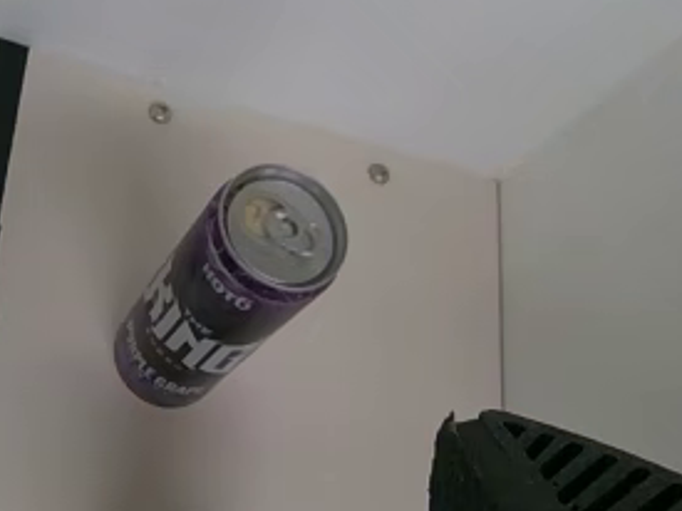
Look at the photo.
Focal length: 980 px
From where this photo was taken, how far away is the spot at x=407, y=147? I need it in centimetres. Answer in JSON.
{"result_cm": 63.2}
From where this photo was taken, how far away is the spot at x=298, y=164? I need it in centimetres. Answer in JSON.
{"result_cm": 59.6}
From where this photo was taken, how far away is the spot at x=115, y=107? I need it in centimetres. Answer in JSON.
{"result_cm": 55.4}
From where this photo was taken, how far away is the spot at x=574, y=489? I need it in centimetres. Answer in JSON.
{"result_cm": 10.0}
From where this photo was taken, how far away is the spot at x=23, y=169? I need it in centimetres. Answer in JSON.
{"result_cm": 51.1}
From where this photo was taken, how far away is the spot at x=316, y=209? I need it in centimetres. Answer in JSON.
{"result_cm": 39.4}
